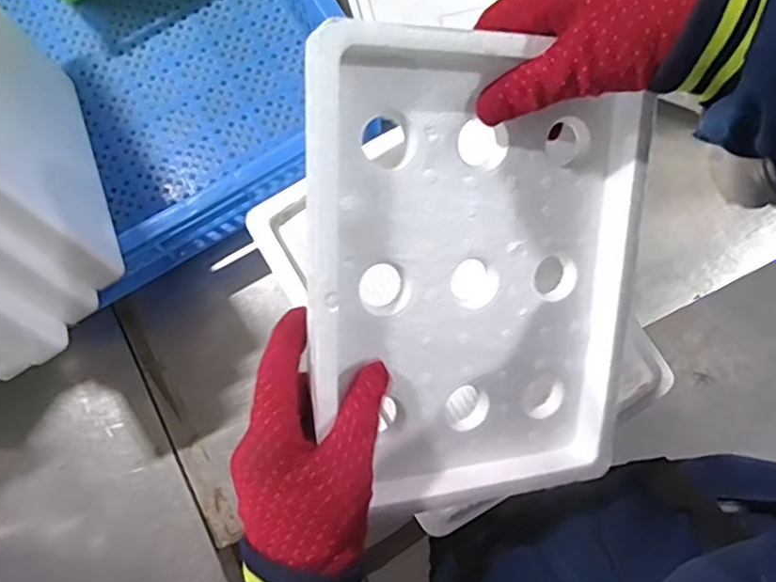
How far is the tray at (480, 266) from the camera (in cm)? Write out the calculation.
Endpoints: (471, 32), (471, 501)
True size ≈ 26.6 cm
Size in pixels = 501 - 32 = 469 px
Focal length ≈ 610 px
Depth = focal length · true size / size in pixels = 610 · 26.6 / 469 = 34.6 cm
